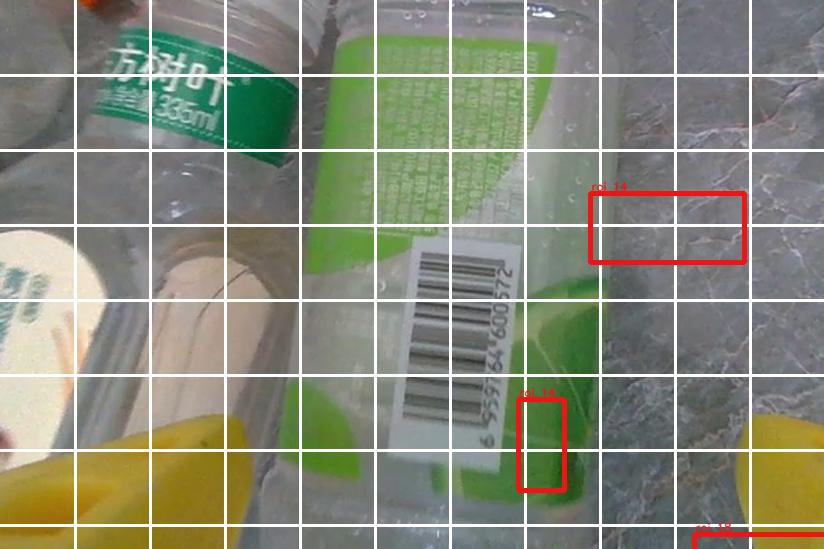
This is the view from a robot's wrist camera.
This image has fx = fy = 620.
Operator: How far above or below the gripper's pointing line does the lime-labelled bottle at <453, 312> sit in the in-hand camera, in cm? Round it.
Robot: Up by 2 centimetres
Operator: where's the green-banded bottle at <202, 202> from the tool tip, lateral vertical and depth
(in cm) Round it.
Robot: Left by 6 centimetres, then up by 2 centimetres, then forward by 4 centimetres
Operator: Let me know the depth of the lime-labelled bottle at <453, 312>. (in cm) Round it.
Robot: 9 centimetres
